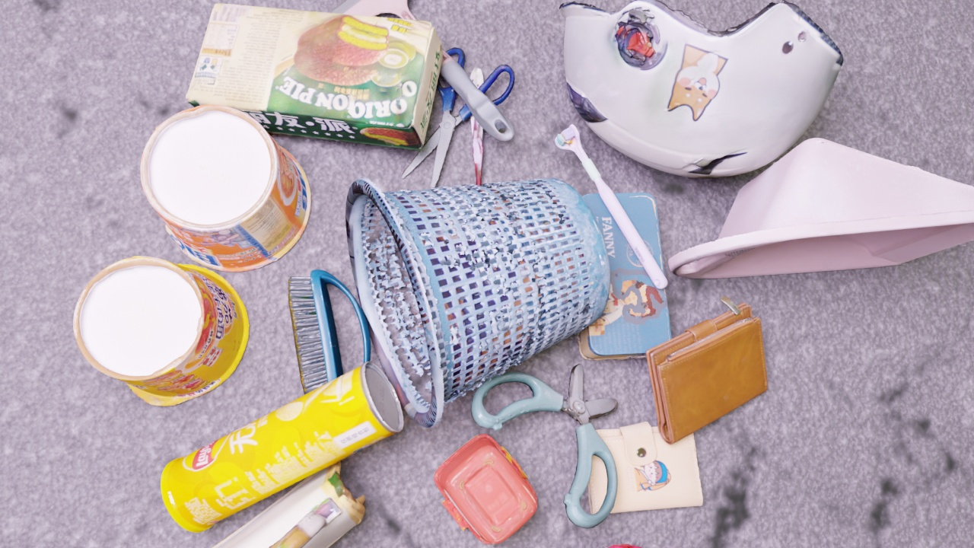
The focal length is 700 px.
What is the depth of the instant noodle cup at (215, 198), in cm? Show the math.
Edges: (141, 187), (310, 187)
Actual span ~ 16.4 cm
Span in the image = 310 - 141 = 169 px
Depth = focal length * actual span / span in the image = 700 * 16.4 / 169 = 67.9 cm
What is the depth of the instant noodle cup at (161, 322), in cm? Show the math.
Edges: (72, 328), (249, 328)
Actual span ~ 16.5 cm
Span in the image = 249 - 72 = 177 px
Depth = focal length * actual span / span in the image = 700 * 16.5 / 177 = 65.3 cm
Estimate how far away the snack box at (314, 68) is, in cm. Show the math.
Edges: (196, 60), (436, 87)
Actual span ~ 24.5 cm
Span in the image = sqrt((436 - 196)**2 + (87 - 60)**2) = 242 px
Depth = focal length * actual span / span in the image = 700 * 24.5 / 242 = 70.9 cm
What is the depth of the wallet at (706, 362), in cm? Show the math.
Edges: (654, 400), (762, 335)
Actual span ~ 12.7 cm
Span in the image = sqrt((762 - 654)**2 + (400 - 335)**2) = 126 px
Depth = focal length * actual span / span in the image = 700 * 12.7 / 126 = 70.6 cm
